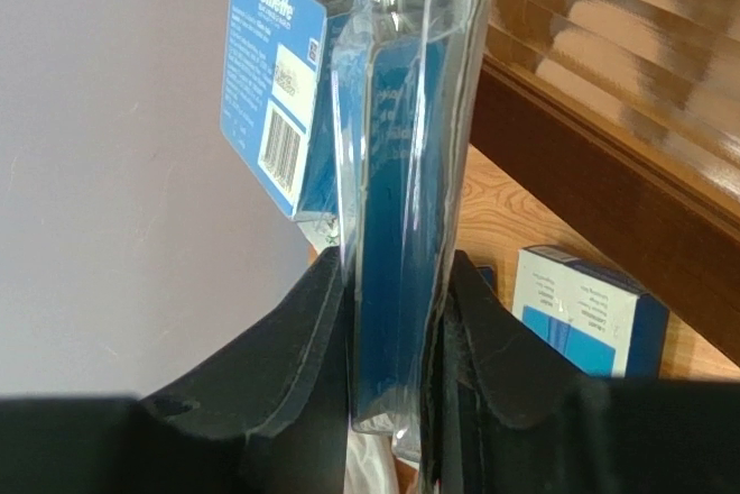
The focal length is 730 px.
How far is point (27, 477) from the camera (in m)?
0.032
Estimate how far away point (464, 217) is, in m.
0.669
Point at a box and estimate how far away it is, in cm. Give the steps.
Location: (592, 312)
Edges: (515, 287), (661, 347)
Apparent size = sqrt((661 - 515)**2 + (347 - 287)**2) = 158 px
Real size ~ 11.5 cm
Distance from the camera = focal length * real size / apparent size = 730 * 11.5 / 158 = 53.1 cm
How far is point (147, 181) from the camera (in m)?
0.903
